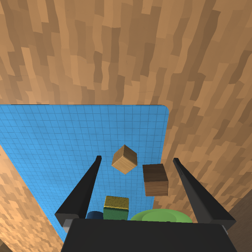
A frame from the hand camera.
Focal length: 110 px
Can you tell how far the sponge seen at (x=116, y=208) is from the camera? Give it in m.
0.281 m

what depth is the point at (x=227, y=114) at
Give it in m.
0.187 m

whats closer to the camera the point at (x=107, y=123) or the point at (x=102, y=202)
The point at (x=107, y=123)

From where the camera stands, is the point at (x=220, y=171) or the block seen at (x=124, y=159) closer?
The block seen at (x=124, y=159)

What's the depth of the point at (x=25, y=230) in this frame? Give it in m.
0.449 m

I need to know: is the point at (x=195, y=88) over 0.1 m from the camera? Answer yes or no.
Yes

